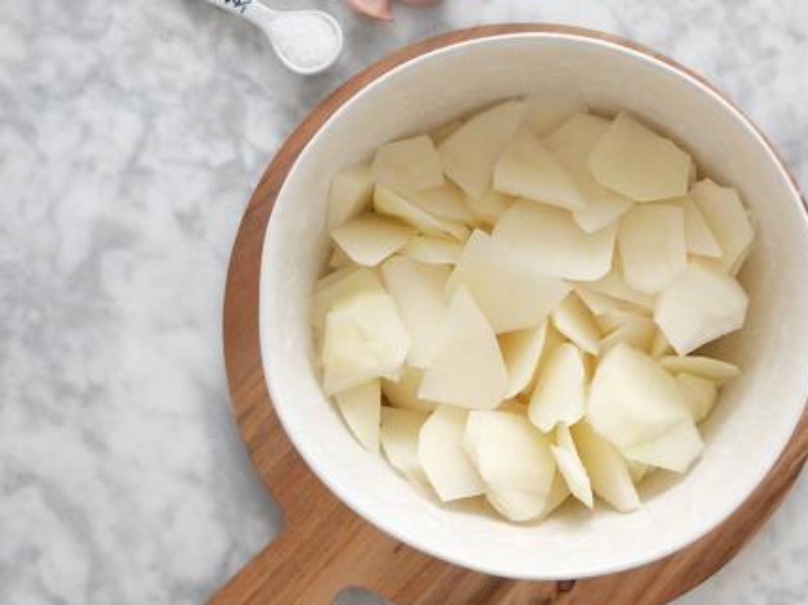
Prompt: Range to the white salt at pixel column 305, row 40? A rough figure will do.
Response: 78 cm

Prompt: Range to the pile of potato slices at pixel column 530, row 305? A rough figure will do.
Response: 73 cm

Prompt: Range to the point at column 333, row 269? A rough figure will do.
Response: 76 cm

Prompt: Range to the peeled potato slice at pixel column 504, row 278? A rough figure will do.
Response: 72 cm

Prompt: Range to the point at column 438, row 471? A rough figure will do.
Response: 73 cm

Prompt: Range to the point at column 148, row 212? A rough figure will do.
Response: 80 cm

